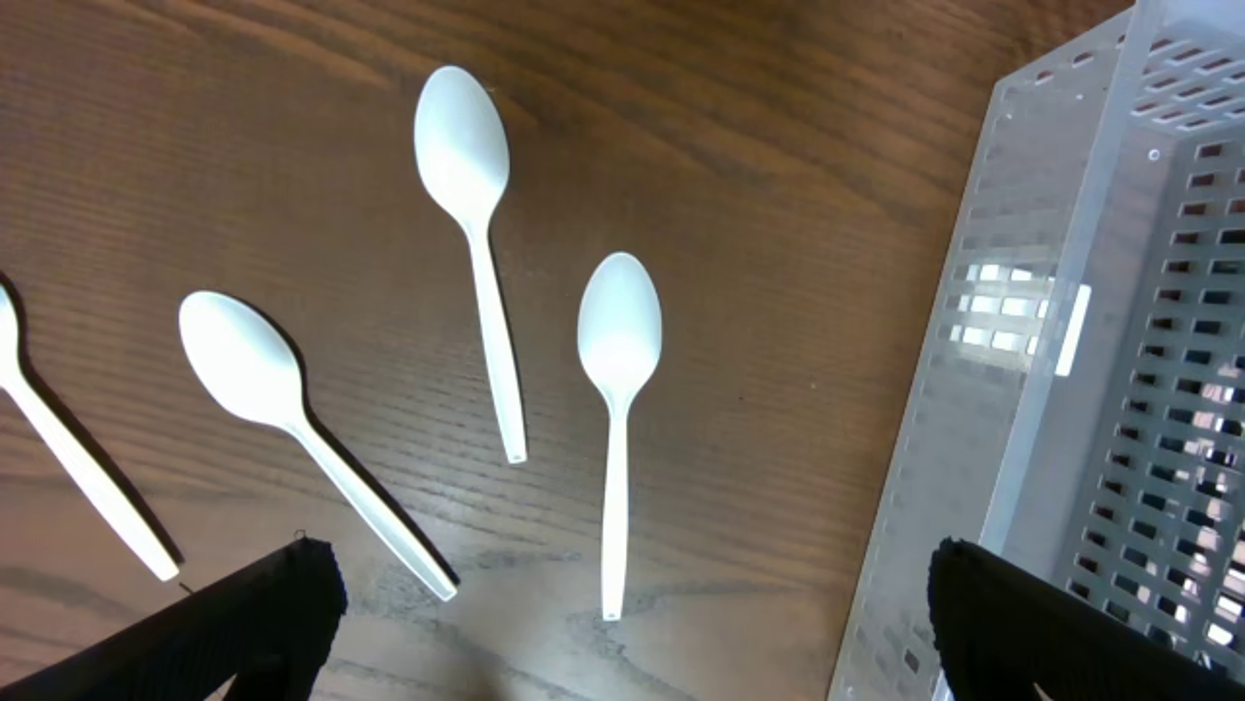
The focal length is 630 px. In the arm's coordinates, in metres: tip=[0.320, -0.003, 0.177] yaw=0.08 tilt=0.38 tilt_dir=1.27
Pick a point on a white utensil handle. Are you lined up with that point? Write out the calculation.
White utensil handle: pixel (98, 485)
Where the gripper would land: (563, 383)
Error right in the picture: about -0.194 m
Error up in the picture: about -0.041 m
Picture right, in the arm's axes = (cos(yaw), sin(yaw)) = (cos(0.08), sin(0.08)) = (0.997, 0.080)
Picture up, in the arm's axes = (-sin(yaw), cos(yaw)) = (-0.080, 0.997)
Move = error right * picture right + error up * picture up = -0.194 * (0.997, 0.080) + (-0.041) * (-0.080, 0.997) = (-0.190, -0.056) m
Goal = tip + move = (0.320, -0.003) + (-0.190, -0.056) = (0.130, -0.059) m
Distance to move = sqrt((-0.190)^2 + (-0.056)^2) = 0.198 m
Lined up (within 0.02 m)? 0.198 >= 0.02, so no
